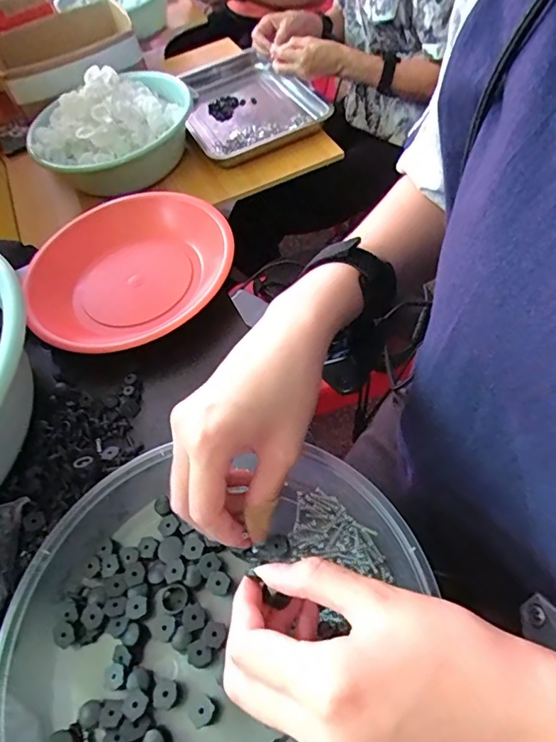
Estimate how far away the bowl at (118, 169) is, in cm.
90.3
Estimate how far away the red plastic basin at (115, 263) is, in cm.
44.3
